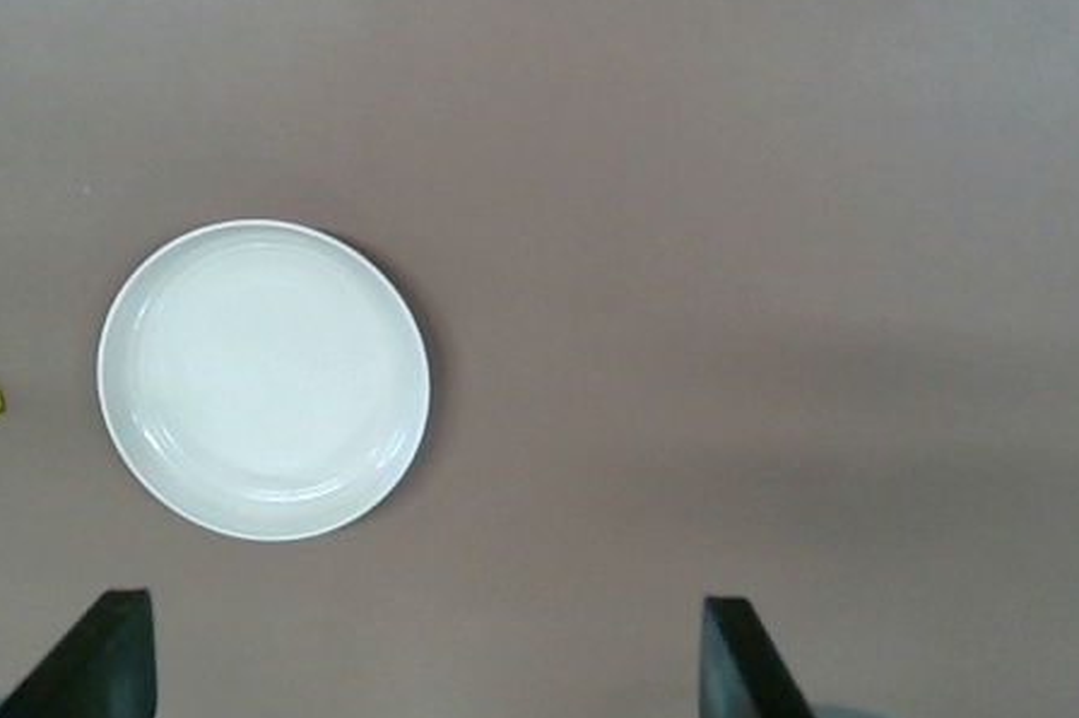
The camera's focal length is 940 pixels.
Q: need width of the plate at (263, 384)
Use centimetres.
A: 20
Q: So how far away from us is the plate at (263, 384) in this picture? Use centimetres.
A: 58
